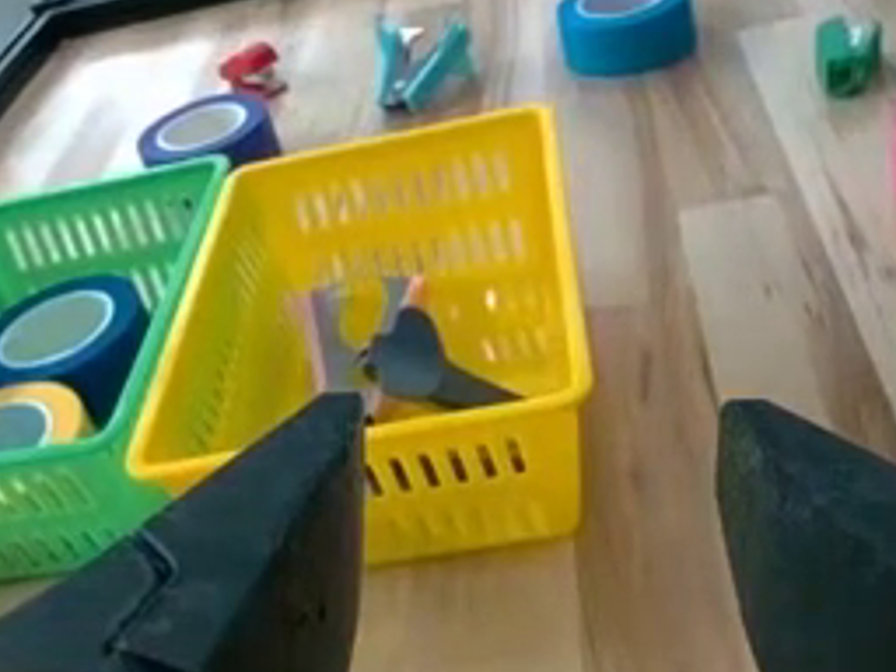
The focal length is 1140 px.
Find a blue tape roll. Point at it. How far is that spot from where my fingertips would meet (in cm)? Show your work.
Where the fingertips would meet: pixel (551, 469), depth ≈ 11.0 cm
Blue tape roll: pixel (624, 22), depth ≈ 50.8 cm
Ahead = object depth - fingertip depth = 50.8 - 11.0 = 39.8 cm
Right of the fingertips ≈ 7.0 cm
Down from the fingertips ≈ -13.0 cm
Total distance = √(ahead² + right² + down²) = √(39.8² + 7.0² + (-13.0)²) = 42.5 cm
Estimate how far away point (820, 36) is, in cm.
46.6
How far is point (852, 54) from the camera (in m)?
0.45
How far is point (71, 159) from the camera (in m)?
0.59
